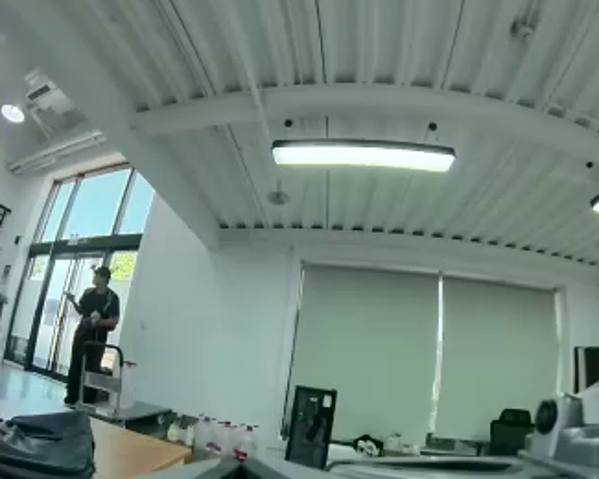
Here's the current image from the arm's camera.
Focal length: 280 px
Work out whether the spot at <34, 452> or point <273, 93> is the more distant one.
point <273, 93>

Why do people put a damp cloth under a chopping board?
It keeps the board from sliding around while they cut.

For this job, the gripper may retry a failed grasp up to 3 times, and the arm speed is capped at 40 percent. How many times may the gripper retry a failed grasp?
It may retry up to 3 times.

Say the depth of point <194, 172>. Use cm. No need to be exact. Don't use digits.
two hundred sixty-seven centimetres

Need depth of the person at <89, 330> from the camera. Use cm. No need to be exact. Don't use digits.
two hundred thirty-five centimetres

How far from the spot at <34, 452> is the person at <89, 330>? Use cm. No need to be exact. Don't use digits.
two hundred fifty-five centimetres

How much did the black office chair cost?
I can't tell its price from the photo.

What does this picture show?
It shows a bright white room with a ribbed ceiling, covered windows, a cluttered work area with bottles, and a person standing near tall glass doors.

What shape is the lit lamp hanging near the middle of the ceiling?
It is a long, narrow rectangle.

